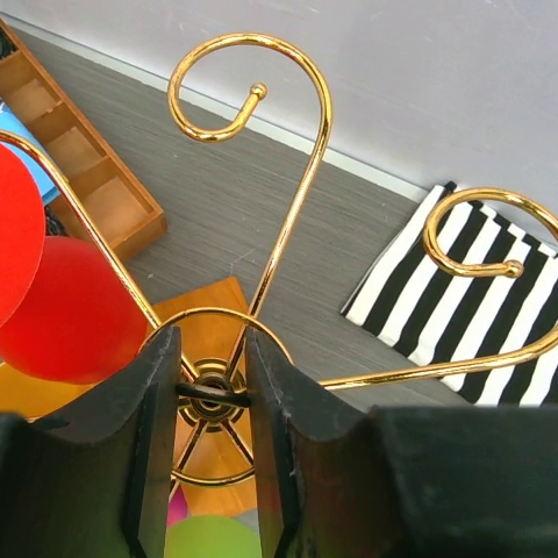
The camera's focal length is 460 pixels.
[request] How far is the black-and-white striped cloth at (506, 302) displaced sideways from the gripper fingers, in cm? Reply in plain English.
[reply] Just about 30.5 centimeters to the right.
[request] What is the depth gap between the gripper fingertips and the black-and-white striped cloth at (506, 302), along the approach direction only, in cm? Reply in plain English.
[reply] Roughly 21.0 centimeters.
